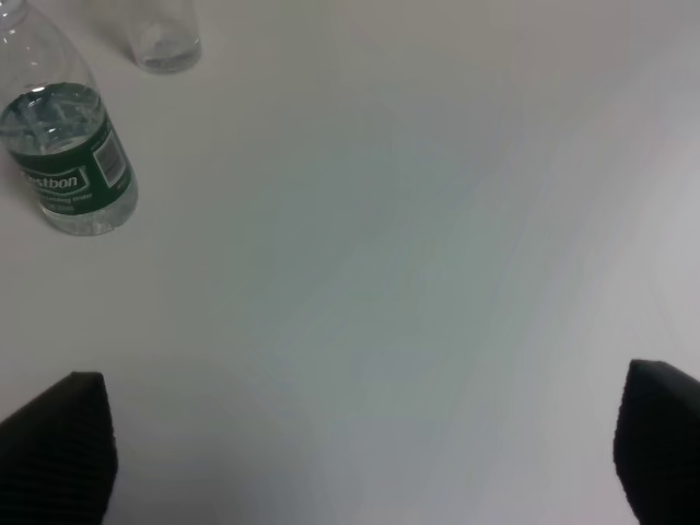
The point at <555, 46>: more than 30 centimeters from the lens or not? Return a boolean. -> true
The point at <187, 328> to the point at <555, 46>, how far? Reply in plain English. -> I'd say 39.3 centimeters.
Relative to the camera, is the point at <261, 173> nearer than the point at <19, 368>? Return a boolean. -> false
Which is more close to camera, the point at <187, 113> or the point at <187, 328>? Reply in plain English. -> That would be the point at <187, 328>.
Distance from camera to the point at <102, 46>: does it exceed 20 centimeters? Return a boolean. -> true
